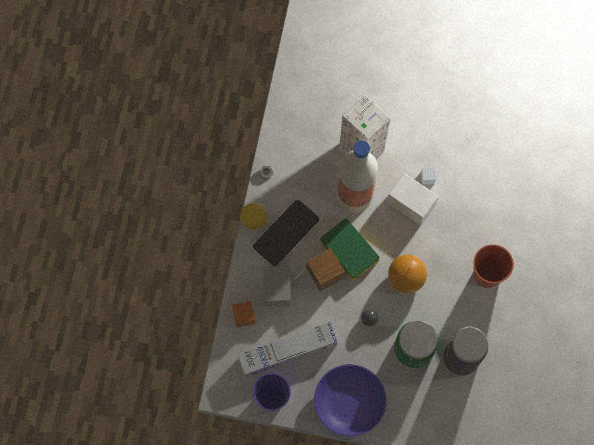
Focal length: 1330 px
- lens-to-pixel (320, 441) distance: 3.32m
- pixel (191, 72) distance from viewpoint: 3.60m
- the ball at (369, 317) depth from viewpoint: 2.72m
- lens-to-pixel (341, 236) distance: 2.78m
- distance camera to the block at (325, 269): 2.73m
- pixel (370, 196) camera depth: 2.76m
